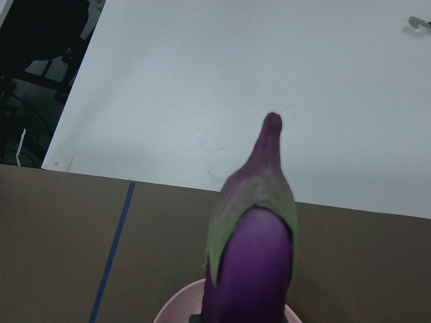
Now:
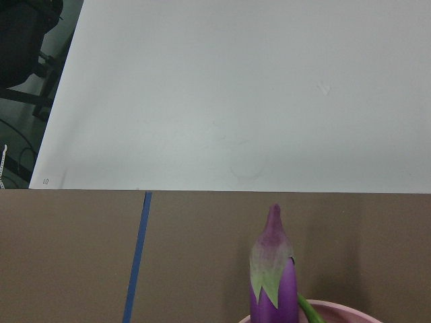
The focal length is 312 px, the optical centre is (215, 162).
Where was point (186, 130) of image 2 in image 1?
[176, 132]
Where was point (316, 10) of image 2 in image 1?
[297, 40]
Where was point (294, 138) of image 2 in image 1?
hidden
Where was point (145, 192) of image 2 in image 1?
[130, 182]
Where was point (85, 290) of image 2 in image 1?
[74, 255]
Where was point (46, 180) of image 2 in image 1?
[56, 162]
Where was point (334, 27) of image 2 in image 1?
[309, 57]
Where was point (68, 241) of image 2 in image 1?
[66, 215]
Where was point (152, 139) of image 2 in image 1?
[147, 137]
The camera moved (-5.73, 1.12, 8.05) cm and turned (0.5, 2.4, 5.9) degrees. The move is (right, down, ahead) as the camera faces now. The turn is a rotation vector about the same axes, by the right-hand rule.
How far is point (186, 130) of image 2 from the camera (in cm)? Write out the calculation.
Same point in image 1: (176, 132)
Lens distortion: small
Without the rotation = (176, 132) rotated by (-0.5, -2.4, -5.9) degrees = (160, 139)
Parallax in x = 160 − 186 = -26 px
Pixels from centre = 160 − 215 = -55 px
Depth = (focal length × move right − pixels from centre × move ahead) ÷ parallax = (312 × (-5.73) − (-55) × 8.05) ÷ (-26) = (-1787.76 − (-442.75)) ÷ (-26) = -1345.01 ÷ (-26) = 51.7 cm
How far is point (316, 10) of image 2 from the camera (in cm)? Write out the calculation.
Same point in image 1: (297, 40)
Lens distortion: small
Without the rotation = (297, 40) rotated by (-0.5, -2.4, -5.9) degrees = (270, 37)
Parallax in x = 270 − 316 = -46 px
Pixels from centre = 270 − 215 = 55 px
Depth = (focal length × move right − pixels from centre × move ahead) ÷ parallax = (312 × (-5.73) − 55 × 8.05) ÷ (-46) = (-1787.76 − 442.75) ÷ (-46) = -2230.51 ÷ (-46) = 48.5 cm
